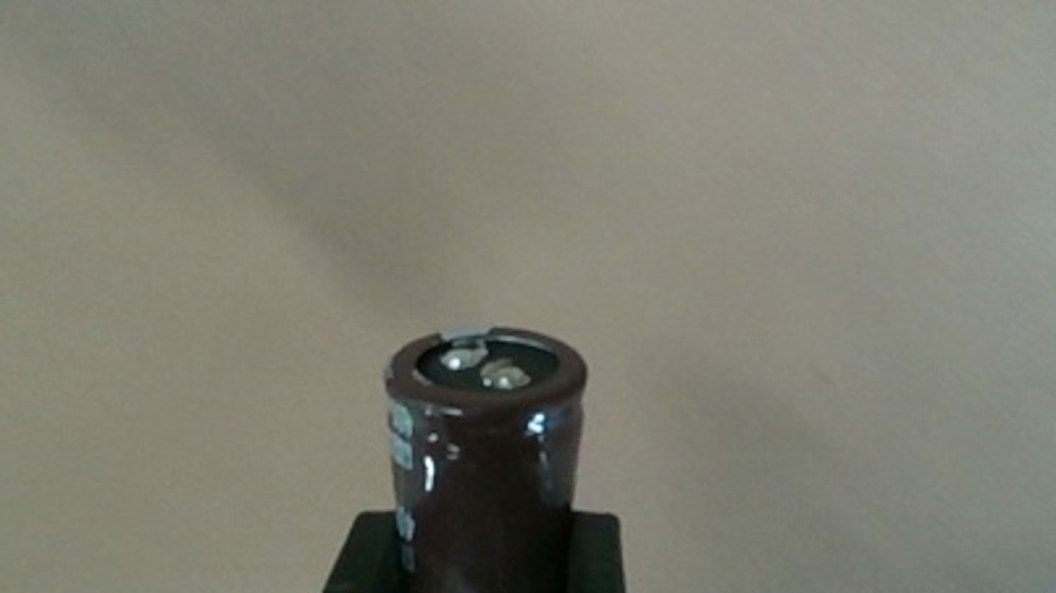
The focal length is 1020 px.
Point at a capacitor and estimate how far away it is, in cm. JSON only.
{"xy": [484, 541], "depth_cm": 14.2}
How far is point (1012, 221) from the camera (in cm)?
23.4
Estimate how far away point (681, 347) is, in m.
0.257
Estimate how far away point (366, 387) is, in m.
0.277
